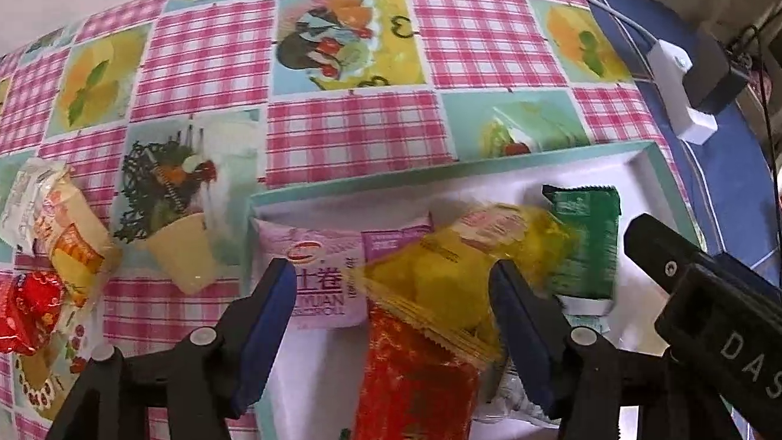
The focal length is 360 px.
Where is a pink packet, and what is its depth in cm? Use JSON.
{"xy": [320, 274], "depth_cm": 16.0}
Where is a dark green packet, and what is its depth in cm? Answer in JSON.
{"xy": [587, 250], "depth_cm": 17.4}
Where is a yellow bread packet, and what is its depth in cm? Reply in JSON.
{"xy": [468, 267], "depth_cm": 15.9}
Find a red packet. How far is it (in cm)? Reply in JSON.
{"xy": [415, 416], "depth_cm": 13.3}
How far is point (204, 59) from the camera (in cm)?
26.2
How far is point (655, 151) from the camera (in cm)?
22.1
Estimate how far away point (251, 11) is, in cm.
28.7
